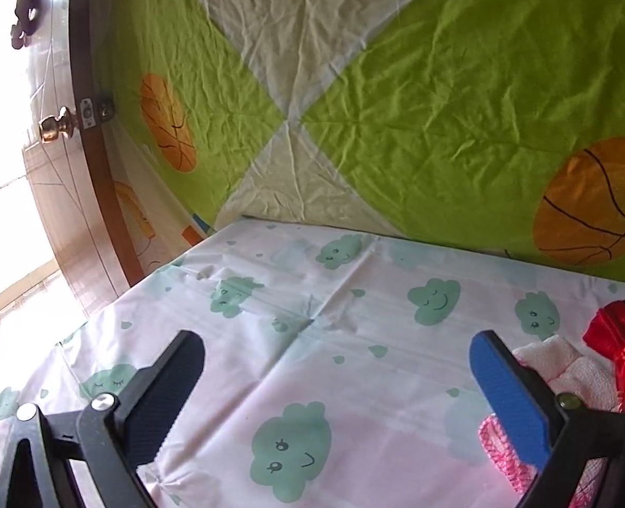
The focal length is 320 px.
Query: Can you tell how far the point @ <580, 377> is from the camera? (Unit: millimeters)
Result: about 132 mm
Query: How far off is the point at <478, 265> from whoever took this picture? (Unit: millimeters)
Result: about 292 mm
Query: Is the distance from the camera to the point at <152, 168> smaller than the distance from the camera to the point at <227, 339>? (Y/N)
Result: N
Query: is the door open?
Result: Yes, it's open.
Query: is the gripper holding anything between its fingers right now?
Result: No, there's nothing held between the fingers.
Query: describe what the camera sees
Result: Two gripper fingers reach over a white sheet printed with smiling green clouds, with pink, white and red fabric at the right, a green cloth with basketball prints hanging behind, and an open wooden door on the left.
